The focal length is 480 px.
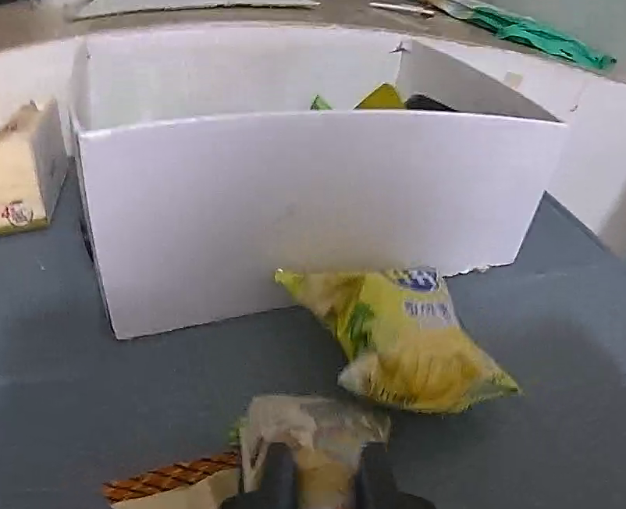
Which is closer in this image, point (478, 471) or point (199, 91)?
point (478, 471)

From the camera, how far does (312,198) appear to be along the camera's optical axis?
9.28 inches

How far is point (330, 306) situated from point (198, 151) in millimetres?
90

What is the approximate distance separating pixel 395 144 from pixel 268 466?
0.575 feet

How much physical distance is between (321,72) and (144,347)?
0.284 m

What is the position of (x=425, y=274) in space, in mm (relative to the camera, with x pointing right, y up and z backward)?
(54, -9, -227)

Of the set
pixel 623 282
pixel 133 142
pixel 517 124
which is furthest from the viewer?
pixel 623 282

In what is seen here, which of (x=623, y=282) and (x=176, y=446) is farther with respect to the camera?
(x=623, y=282)

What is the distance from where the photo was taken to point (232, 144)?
20.2 cm

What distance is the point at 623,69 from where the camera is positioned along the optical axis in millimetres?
620

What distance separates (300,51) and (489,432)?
1.078 ft

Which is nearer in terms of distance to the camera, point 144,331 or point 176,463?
point 176,463

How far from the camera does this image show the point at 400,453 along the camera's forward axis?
0.677ft

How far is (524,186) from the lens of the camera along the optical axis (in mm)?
291

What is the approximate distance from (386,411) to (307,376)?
4.4 cm

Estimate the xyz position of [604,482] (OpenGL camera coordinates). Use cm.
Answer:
(15.4, -11.4, -19.8)

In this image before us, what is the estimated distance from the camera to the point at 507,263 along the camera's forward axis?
13.38 inches

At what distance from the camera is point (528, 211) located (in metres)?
0.310

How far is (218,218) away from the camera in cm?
22.2

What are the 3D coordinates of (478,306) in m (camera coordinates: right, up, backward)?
(0.108, -0.032, -0.299)

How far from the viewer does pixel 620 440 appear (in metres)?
0.220

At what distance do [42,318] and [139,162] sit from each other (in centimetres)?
12.7

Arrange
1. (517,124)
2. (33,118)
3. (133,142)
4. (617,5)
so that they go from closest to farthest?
(133,142) < (517,124) < (33,118) < (617,5)
